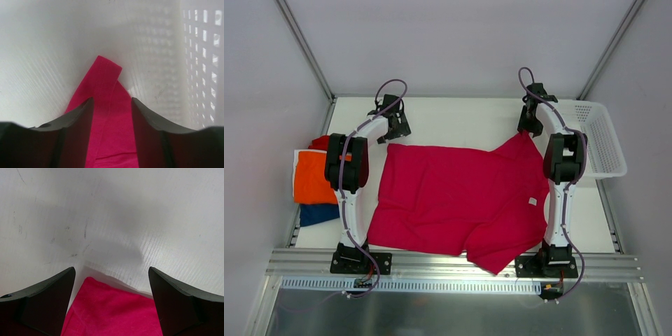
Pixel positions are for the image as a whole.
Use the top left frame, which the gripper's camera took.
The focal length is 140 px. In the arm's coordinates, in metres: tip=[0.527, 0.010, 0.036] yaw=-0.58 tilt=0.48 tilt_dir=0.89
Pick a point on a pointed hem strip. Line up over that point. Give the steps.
Pointed hem strip: at (108, 77)
Spot straight below the gripper: (110, 95)
Error right in the picture: about -0.002 m
Error up in the picture: about 0.023 m
Picture right, in the arm's axes = (cos(yaw), sin(yaw)) = (cos(-0.58), sin(-0.58)) = (0.836, -0.548)
Picture up, in the arm's axes = (-sin(yaw), cos(yaw)) = (0.548, 0.836)
Move = error right * picture right + error up * picture up = -0.002 * (0.836, -0.548) + 0.023 * (0.548, 0.836) = (0.011, 0.020) m
Goal = tip + move = (0.527, 0.010) + (0.011, 0.020) = (0.538, 0.030) m
Length of the move = sqrt(0.011^2 + 0.020^2) = 0.023 m
Lined up to begin with (within 0.02 m)? 0.023 >= 0.02, so no
